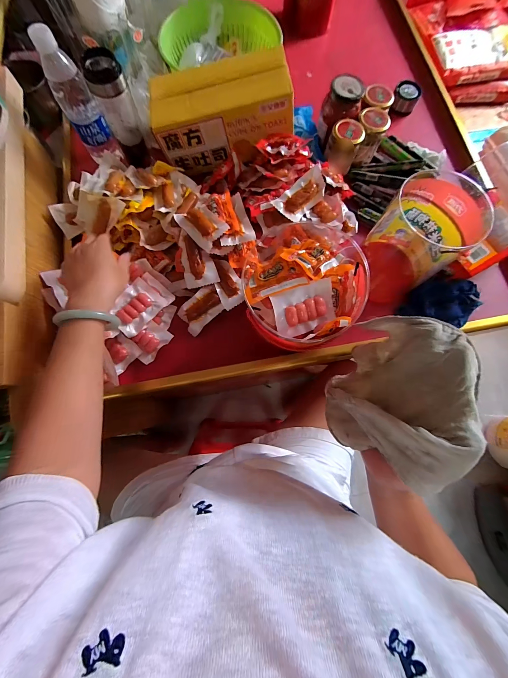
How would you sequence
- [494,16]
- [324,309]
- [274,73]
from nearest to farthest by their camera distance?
[324,309], [274,73], [494,16]

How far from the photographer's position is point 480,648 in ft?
0.597

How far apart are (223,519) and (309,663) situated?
4.42 inches

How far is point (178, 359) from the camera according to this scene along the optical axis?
493 mm

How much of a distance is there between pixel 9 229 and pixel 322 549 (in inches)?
23.08

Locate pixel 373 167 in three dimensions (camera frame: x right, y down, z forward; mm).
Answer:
(269, -387, 582)

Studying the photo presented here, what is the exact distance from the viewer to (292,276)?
363 mm

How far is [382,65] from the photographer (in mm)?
669

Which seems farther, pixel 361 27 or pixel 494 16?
pixel 494 16

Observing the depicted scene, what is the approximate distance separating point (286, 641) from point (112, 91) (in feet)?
2.382

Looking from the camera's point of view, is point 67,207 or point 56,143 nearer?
point 67,207

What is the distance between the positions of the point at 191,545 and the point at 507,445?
139.6cm

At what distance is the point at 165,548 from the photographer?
8.63 inches

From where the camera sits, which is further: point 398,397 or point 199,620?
point 398,397

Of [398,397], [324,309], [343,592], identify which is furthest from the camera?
[324,309]

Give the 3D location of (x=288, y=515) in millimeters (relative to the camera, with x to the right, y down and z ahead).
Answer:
(36, 182, 265)

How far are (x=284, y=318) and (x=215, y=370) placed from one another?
0.211m

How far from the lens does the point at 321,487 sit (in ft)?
1.390

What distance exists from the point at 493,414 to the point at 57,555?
149.0 centimetres

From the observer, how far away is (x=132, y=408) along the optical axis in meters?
0.626

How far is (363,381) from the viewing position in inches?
13.46

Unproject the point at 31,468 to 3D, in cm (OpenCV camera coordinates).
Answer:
(-24.1, 13.9, 27.9)

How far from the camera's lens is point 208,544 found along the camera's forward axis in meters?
0.223
